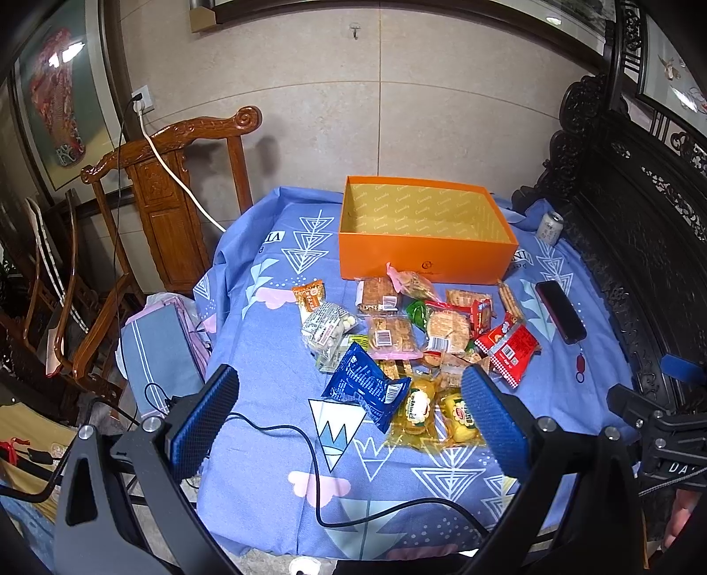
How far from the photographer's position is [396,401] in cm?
33.2

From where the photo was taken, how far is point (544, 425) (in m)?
0.062

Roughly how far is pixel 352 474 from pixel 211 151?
827 mm

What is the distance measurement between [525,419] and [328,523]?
0.338 metres

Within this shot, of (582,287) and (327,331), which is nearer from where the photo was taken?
(327,331)

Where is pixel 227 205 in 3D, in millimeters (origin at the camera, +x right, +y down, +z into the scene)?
(-390, -274, 780)

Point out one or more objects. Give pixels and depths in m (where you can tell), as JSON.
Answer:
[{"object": "carved wooden chair", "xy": [172, 199], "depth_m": 0.586}, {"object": "black cable", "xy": [309, 442]}, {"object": "beige tiled wall", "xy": [397, 110], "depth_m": 0.544}, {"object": "blue packet", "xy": [366, 389], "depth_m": 0.335}, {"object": "blue cloth", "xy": [264, 354], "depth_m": 0.438}]

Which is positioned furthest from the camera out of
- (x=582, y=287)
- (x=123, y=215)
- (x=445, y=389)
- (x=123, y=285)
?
(x=123, y=215)

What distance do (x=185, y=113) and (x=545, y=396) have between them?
1.051 m

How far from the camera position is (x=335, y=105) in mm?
543

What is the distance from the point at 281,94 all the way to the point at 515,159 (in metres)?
0.642

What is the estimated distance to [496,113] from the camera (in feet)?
1.648

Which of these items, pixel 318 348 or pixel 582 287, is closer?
pixel 318 348

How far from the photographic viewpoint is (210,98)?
507 mm

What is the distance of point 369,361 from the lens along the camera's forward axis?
36.1 centimetres

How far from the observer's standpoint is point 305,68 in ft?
1.531

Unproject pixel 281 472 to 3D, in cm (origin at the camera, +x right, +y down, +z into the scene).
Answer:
(-9.6, 25.4, 31.3)

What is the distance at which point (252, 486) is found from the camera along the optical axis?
295mm
